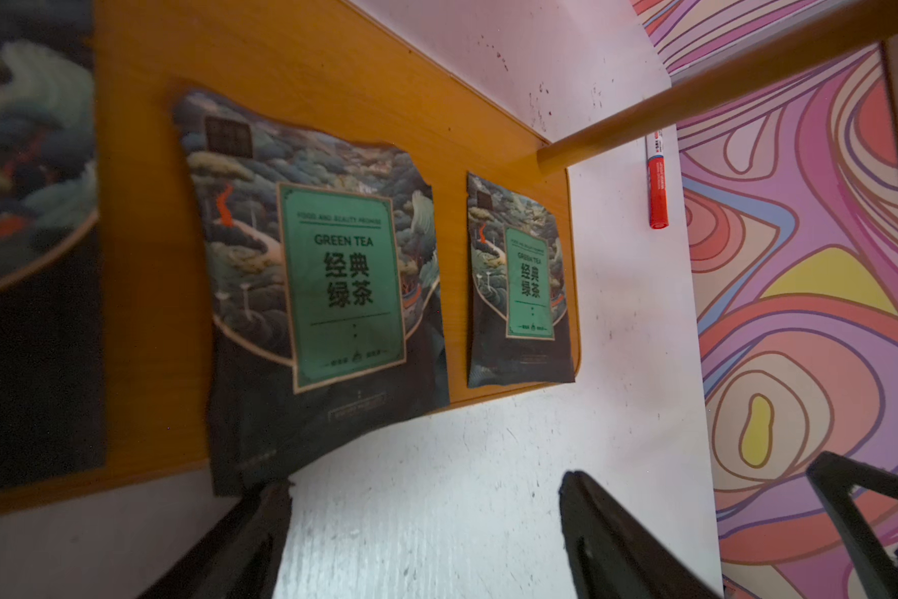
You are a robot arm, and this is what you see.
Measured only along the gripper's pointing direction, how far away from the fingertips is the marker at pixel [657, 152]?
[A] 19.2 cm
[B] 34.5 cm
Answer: [B]
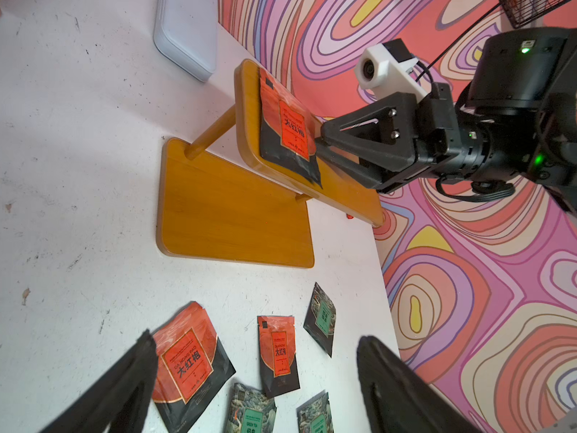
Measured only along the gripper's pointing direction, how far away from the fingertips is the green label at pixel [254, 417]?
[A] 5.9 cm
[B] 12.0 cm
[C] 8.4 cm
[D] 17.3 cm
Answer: [C]
